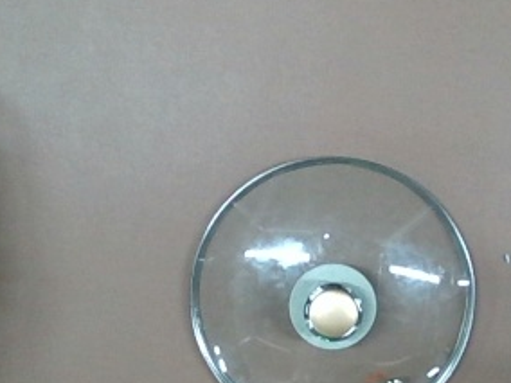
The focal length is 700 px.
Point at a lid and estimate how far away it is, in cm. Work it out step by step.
Position in the image: (333, 281)
Edges: (191, 295), (474, 295)
Span in pixels = 474 - 191 = 283 px
Real span ≈ 24.0 cm
Distance from the camera = focal length · real span / span in pixels = 700 · 24.0 / 283 = 59.4 cm
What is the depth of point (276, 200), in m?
0.59
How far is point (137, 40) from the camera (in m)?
0.57
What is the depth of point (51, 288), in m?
0.60
